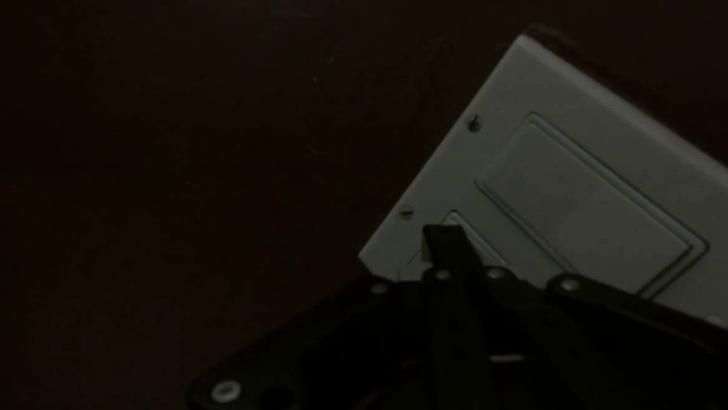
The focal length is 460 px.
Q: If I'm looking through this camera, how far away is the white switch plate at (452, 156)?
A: 17.8 centimetres.
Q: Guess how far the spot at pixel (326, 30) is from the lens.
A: 22.6 centimetres.
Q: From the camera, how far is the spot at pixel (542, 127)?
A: 15.6 centimetres.
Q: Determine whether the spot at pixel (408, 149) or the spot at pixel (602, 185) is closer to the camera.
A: The spot at pixel (602, 185).
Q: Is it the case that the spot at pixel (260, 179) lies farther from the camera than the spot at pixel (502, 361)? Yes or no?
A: Yes.
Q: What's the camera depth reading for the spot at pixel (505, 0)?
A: 17.0 centimetres.
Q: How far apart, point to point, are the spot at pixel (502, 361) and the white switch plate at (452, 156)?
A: 9.7 centimetres.
